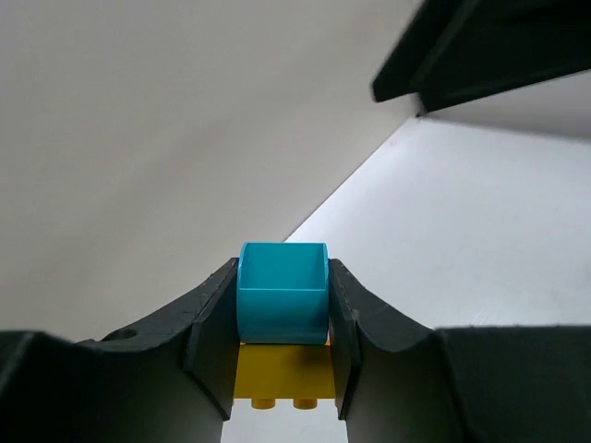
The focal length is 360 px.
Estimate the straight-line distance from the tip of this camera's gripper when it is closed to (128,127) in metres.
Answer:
0.42

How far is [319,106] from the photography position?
69.1cm

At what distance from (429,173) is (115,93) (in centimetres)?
59.2

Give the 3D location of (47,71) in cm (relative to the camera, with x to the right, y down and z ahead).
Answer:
(-28.0, -17.3, 39.9)

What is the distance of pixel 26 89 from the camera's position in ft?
1.28

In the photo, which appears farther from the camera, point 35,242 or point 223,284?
point 35,242

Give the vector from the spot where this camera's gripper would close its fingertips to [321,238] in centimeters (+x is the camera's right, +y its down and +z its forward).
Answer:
(5.2, 0.7, 56.4)

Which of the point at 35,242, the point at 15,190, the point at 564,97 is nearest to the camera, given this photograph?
the point at 15,190

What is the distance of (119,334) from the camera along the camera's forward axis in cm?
7.4

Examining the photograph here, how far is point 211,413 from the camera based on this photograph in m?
0.09

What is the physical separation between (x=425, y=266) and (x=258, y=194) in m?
0.32

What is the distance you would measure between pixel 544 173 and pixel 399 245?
30.5 centimetres

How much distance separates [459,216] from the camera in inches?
25.60

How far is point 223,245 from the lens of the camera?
2.112 feet

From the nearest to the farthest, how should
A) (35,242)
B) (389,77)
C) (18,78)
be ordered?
(389,77), (18,78), (35,242)

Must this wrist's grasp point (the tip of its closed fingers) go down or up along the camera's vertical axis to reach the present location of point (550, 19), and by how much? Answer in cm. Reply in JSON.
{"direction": "up", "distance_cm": 8.7}

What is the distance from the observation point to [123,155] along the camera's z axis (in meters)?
0.48

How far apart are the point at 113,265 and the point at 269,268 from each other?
0.46 meters

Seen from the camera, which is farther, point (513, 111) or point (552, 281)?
point (513, 111)

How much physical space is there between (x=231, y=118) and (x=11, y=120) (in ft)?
0.92

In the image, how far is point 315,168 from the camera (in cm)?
73.7

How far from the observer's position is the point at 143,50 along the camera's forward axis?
1.496 ft

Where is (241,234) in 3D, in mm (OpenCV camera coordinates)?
(-104, 15, 663)

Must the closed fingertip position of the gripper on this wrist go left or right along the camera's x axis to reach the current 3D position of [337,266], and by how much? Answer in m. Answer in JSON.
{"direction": "right", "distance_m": 0.020}

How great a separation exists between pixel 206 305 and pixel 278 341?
41 millimetres

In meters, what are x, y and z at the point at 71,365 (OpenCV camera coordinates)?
(-0.027, 0.016, 0.042)

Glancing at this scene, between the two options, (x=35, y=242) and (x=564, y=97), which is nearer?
(x=35, y=242)
